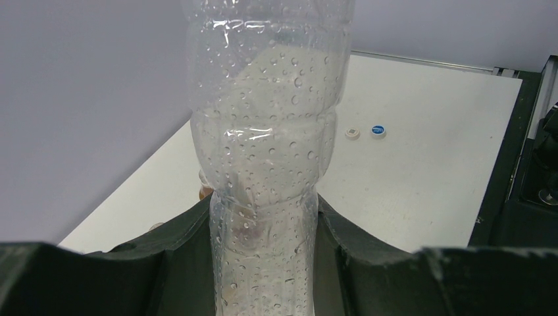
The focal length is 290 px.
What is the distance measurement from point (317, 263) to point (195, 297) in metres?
0.044

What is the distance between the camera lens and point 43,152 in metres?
0.548

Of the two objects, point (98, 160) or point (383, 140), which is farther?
point (98, 160)

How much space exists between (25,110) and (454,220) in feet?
2.510

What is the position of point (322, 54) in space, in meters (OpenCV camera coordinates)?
(0.015, -0.035, 0.092)

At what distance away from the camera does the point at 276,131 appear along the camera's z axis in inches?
3.79

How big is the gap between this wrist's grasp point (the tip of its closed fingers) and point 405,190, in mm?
434

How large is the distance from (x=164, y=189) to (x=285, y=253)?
0.600m

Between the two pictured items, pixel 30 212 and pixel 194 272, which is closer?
pixel 194 272

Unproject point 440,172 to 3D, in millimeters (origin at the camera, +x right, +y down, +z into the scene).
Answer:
(299, 19, 519)

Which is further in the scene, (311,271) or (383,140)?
(383,140)

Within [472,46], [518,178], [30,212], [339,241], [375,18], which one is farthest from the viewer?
[375,18]

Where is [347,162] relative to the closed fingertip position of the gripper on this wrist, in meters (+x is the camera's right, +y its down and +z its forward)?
(0.147, -0.016, 0.432)

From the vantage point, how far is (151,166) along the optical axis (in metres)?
0.712

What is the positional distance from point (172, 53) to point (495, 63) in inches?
31.01

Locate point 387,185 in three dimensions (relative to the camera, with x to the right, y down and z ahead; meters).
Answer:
(0.204, 0.045, 0.526)

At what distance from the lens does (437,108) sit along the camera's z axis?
0.616 meters

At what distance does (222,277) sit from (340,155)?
1.662 ft

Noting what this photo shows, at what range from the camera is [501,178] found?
48.7 cm

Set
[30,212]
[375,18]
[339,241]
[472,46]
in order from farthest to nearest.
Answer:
[375,18]
[472,46]
[30,212]
[339,241]

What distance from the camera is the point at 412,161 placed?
54.6 cm

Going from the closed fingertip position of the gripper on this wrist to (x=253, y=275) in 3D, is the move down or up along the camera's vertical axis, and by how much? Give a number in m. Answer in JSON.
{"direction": "down", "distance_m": 0.029}

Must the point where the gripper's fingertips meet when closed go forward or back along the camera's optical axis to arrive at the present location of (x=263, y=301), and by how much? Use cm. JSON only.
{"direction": "back", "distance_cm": 3.1}

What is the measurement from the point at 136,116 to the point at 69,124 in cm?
14.1

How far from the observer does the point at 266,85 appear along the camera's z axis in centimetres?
9.2

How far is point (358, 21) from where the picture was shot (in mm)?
808

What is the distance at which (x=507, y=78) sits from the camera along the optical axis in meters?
0.628
